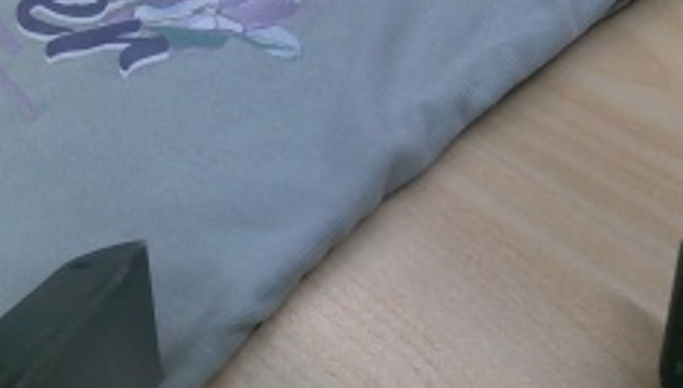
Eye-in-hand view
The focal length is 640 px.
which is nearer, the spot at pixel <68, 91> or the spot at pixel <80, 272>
The spot at pixel <80, 272>.

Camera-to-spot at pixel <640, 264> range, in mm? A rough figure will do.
Roughly 109 mm.

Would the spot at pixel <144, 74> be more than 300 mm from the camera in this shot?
No.

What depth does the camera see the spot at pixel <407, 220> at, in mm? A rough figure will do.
Roughly 116 mm.

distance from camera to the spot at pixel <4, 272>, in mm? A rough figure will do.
Roughly 111 mm.

